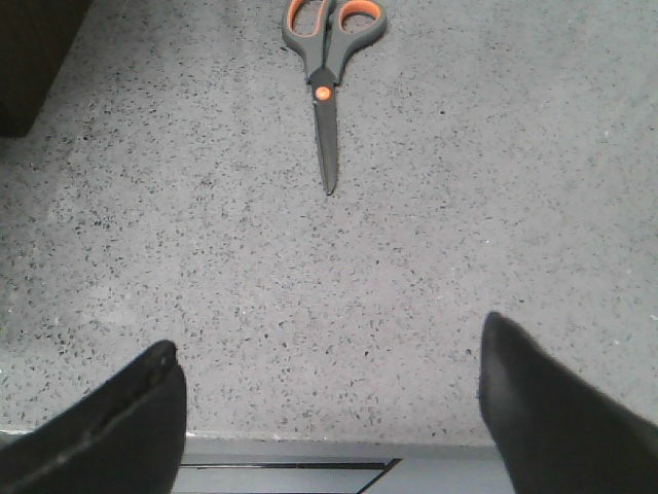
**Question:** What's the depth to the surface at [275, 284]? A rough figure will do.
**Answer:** approx. 272 mm

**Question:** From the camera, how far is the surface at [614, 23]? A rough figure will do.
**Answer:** approx. 423 mm

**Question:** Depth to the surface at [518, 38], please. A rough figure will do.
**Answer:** approx. 402 mm

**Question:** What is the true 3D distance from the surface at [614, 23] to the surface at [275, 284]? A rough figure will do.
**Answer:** approx. 367 mm

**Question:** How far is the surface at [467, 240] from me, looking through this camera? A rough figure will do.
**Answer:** approx. 296 mm

